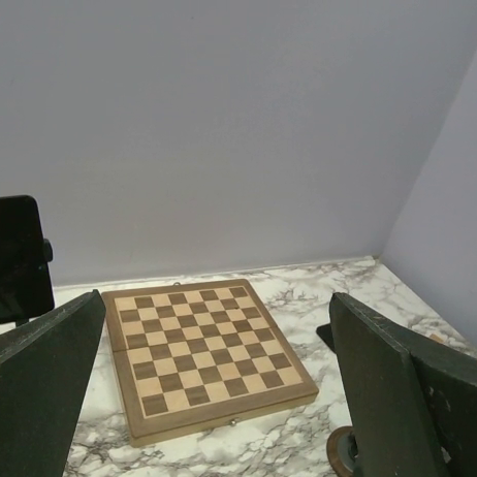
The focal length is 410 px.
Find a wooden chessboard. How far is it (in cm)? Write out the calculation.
Pixel: (203, 358)
Edge pixels: (116, 370), (283, 337)
Apparent span = sqrt((283 - 116)^2 + (370 - 337)^2) = 170 px
True span ≈ 28.4 cm
Depth = focal length * true span / apparent span = 410 * 28.4 / 170 = 68.5 cm
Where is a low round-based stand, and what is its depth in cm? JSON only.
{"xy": [341, 444], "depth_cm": 56.9}
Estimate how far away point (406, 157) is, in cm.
92.1
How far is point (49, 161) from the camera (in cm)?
61.5
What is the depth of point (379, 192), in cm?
95.3
